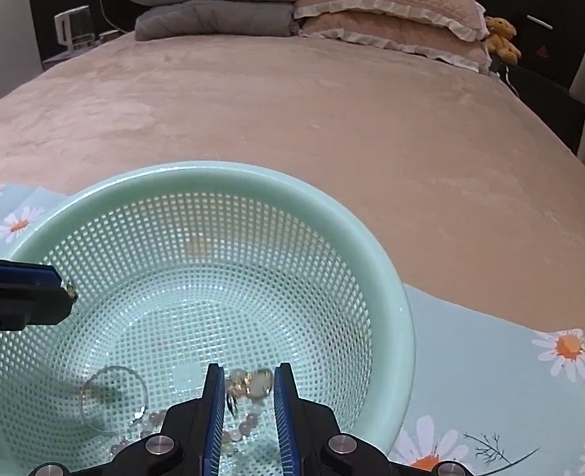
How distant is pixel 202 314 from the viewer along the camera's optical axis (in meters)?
0.225

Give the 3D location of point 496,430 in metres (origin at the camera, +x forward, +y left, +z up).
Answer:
(0.170, -0.127, -0.107)

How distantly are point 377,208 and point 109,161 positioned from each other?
292 mm

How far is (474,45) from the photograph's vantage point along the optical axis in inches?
39.73

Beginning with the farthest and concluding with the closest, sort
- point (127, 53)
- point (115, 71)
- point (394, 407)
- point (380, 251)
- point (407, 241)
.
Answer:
point (127, 53), point (115, 71), point (407, 241), point (380, 251), point (394, 407)

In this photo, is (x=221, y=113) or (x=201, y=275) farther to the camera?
(x=221, y=113)

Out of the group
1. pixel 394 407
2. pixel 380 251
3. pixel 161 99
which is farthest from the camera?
pixel 161 99

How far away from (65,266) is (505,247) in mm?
360

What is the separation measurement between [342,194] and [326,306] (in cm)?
16.2

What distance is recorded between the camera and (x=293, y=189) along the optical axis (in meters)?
0.197

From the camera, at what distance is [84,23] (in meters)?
1.340

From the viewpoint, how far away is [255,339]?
214mm

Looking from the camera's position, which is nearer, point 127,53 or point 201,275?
point 201,275

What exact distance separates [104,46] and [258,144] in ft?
3.707

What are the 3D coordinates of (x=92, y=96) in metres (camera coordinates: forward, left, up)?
(0.589, 0.371, 0.288)

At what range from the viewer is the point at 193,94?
1.821 ft

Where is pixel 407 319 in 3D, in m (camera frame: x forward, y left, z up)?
(0.141, -0.048, -0.032)

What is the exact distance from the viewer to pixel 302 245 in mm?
208

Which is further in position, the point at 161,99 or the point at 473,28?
the point at 473,28

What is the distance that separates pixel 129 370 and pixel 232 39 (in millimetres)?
1121

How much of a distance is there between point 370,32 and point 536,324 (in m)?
1.181

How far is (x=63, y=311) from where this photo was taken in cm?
13.3

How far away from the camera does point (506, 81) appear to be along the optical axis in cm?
107.7
